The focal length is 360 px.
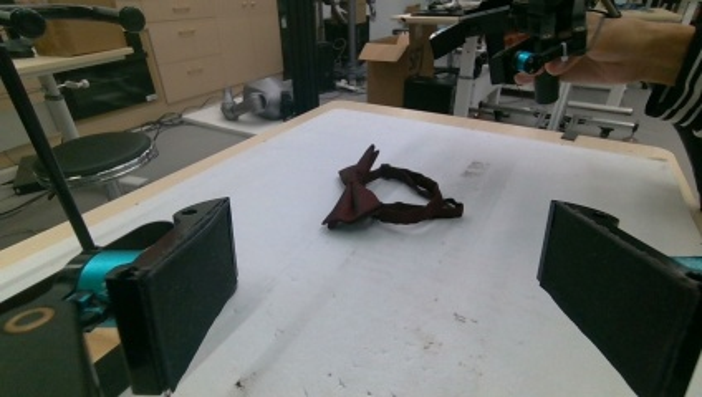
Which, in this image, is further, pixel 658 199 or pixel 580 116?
pixel 580 116

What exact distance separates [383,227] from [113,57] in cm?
149.0

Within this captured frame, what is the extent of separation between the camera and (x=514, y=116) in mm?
2560

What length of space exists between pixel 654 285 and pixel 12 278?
0.398 metres

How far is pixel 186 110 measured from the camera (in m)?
2.769

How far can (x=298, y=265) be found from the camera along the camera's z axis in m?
0.295

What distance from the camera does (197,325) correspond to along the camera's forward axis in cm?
7.4

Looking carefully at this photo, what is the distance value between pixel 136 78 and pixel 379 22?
95.96 inches

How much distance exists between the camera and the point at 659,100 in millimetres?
339

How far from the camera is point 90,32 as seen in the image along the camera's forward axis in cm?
128.0

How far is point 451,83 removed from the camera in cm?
208.1

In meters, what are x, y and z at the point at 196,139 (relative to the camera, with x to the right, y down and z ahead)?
(-0.993, -0.375, 2.297)

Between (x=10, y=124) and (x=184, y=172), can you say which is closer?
(x=184, y=172)

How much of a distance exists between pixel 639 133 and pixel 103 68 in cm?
353.9

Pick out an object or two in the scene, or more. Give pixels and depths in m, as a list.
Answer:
- cardboard box [386, 70]: 2.192 m

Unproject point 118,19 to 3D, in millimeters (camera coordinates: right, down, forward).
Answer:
(-128, -99, 196)

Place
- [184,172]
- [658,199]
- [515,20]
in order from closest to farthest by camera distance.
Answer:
1. [515,20]
2. [658,199]
3. [184,172]

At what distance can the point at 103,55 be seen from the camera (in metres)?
1.316
